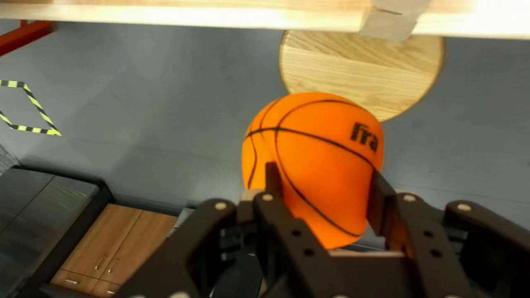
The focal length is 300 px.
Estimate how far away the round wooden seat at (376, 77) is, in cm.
64.1
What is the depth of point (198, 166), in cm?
214.7
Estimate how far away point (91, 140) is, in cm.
228.3
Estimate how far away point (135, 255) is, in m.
2.323
